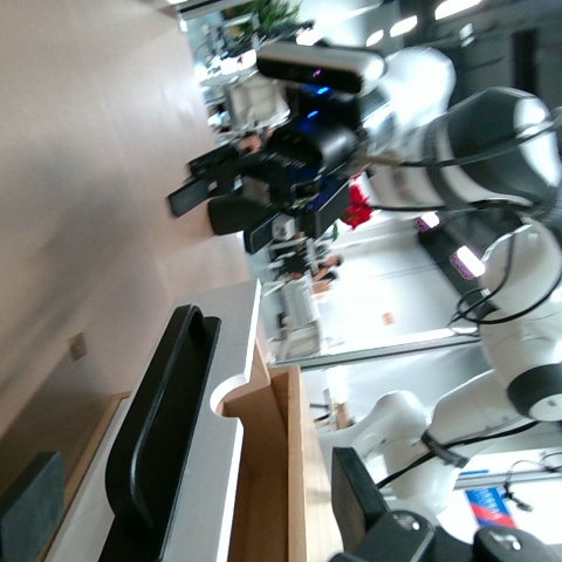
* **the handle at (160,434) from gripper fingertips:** 7.3 centimetres.
